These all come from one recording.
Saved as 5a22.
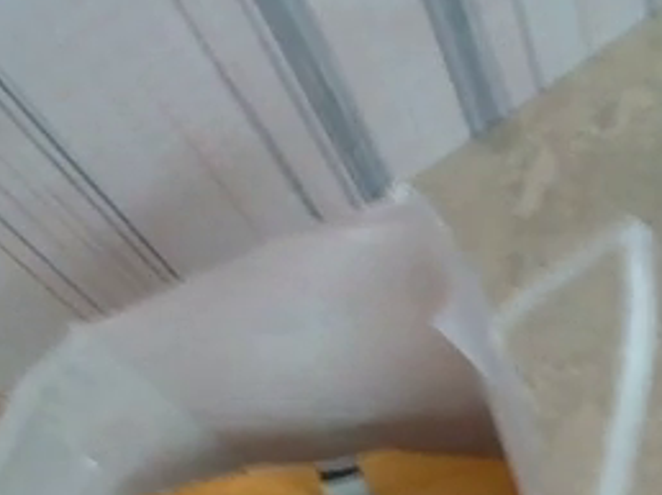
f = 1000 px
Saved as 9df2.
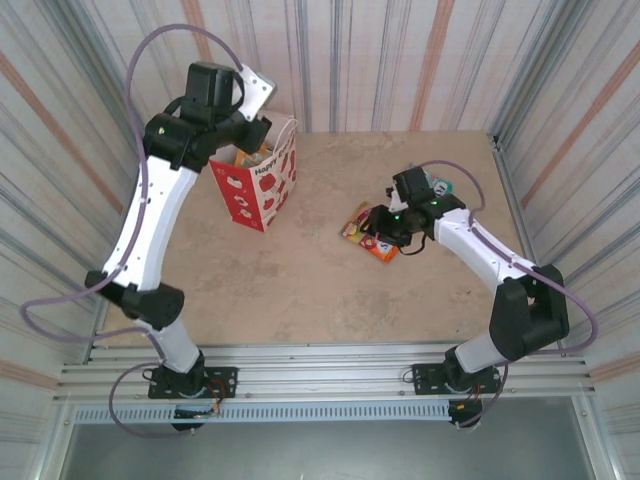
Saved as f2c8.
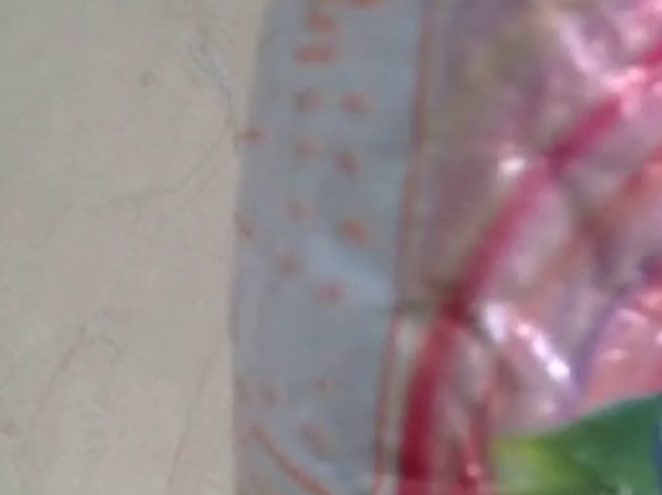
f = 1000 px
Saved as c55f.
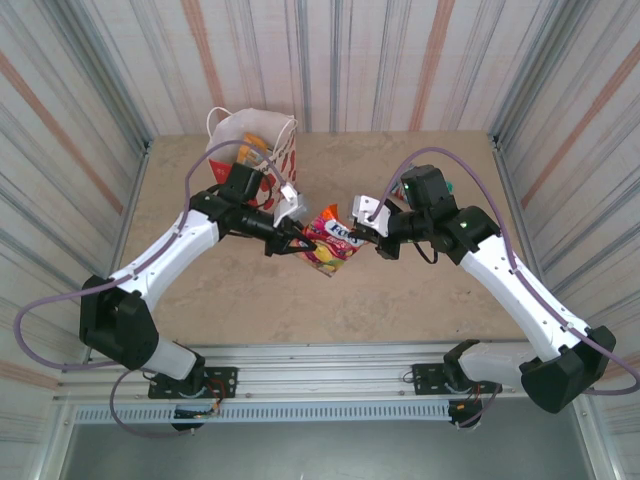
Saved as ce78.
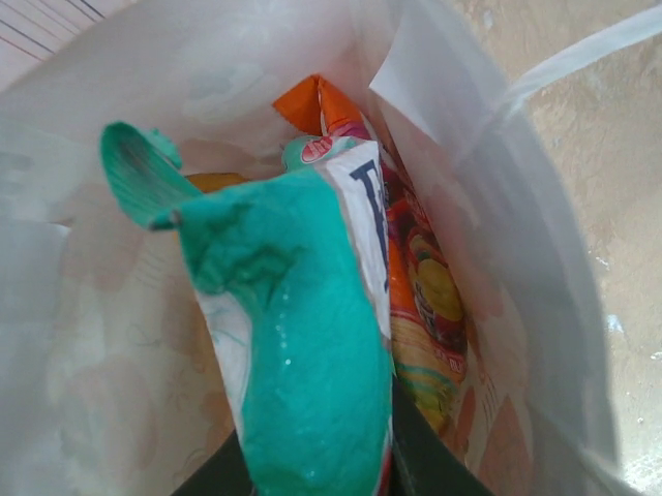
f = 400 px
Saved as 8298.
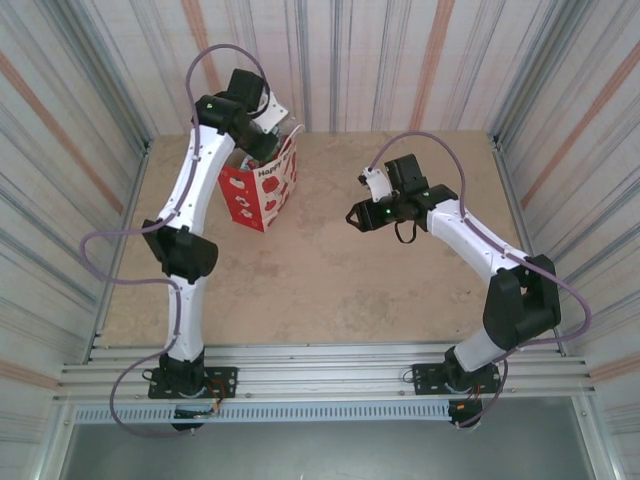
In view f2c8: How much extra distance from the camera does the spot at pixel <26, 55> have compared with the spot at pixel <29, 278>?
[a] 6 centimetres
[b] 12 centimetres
a

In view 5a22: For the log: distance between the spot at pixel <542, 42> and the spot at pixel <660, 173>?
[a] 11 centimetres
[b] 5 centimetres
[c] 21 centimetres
a

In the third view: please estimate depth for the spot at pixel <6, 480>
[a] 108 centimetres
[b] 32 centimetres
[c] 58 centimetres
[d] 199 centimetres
b

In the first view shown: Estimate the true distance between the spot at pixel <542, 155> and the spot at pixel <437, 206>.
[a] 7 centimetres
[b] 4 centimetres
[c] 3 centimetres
a

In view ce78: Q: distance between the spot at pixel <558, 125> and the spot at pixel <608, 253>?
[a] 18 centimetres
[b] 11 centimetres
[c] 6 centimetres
b

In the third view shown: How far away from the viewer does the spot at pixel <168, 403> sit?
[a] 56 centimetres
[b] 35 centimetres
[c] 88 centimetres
b

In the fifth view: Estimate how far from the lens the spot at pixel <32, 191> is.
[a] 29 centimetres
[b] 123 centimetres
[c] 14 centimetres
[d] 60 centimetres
c

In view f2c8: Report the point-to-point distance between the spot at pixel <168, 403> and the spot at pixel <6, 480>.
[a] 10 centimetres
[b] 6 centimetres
b

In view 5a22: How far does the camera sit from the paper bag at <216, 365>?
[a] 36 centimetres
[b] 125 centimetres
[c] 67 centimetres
a

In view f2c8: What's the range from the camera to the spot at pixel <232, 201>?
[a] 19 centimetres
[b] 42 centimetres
b

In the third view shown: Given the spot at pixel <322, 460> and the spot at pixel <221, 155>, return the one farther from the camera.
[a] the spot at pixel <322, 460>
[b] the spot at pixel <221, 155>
b

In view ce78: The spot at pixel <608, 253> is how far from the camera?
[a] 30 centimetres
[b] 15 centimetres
a

